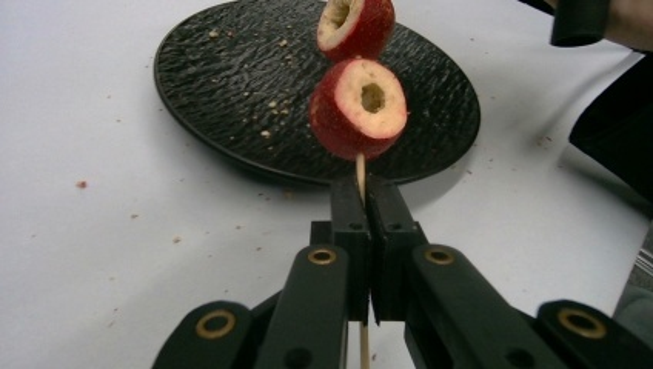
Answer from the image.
Question: Is the distance from the camera to the spot at pixel (x=328, y=242) smaller than the distance from the camera to the spot at pixel (x=436, y=68)?
Answer: yes

Question: Is the distance from the camera to the thin wooden skewer located at (x=359, y=169) smaller than the distance from the camera to the spot at pixel (x=525, y=291)?
Answer: yes

Question: Is the distance from the camera to the spot at pixel (x=576, y=203) smaller than the distance from the camera to the spot at pixel (x=422, y=279)?
Answer: no

Question: Is the distance from the camera to the spot at pixel (x=160, y=220) smaller than the distance from the camera to the spot at pixel (x=373, y=122)?
Answer: no

Question: In three-dimensional space, how far apart are the spot at pixel (x=576, y=203) and the thin wooden skewer located at (x=359, y=169)? Tell me briefly.
Answer: Close to 7.2 inches.

